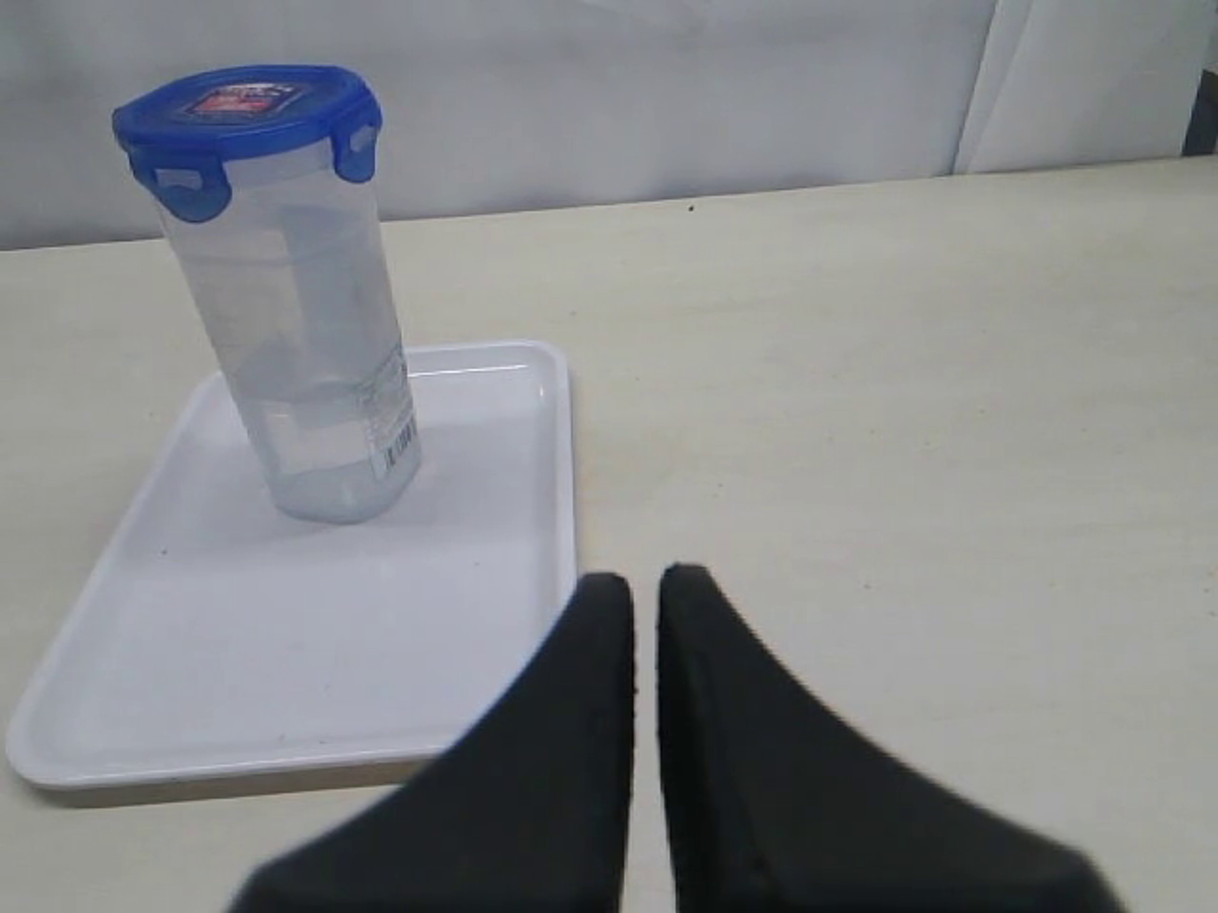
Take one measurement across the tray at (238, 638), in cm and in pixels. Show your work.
True size ≈ 19.6 cm
Opposite edges: (88, 583), (574, 540)
Size in pixels = √((574 − 88)² + (583 − 540)²) = 488 px
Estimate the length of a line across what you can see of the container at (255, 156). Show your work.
True size ≈ 18.5 cm
Opposite edges: (225, 71), (404, 487)
Size in pixels = √((404 − 225)² + (487 − 71)²) = 453 px
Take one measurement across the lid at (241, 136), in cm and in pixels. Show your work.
True size ≈ 8.2 cm
Opposite edges: (132, 164), (375, 104)
Size in pixels = √((375 − 132)² + (164 − 104)²) = 250 px
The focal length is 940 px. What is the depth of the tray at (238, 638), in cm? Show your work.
Depth = focal length × true size / size in pixels = 940 × 19.6 / 488 = 37.8 cm
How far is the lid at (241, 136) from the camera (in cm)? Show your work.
Depth = focal length × true size / size in pixels = 940 × 8.2 / 250 = 30.8 cm
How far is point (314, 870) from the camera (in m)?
0.055
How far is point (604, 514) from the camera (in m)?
0.416
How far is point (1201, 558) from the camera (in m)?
0.377
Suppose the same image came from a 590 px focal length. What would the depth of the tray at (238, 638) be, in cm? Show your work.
Depth = focal length × true size / size in pixels = 590 × 19.6 / 488 = 23.7 cm
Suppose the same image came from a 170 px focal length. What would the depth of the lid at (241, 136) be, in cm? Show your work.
Depth = focal length × true size / size in pixels = 170 × 8.2 / 250 = 5.6 cm
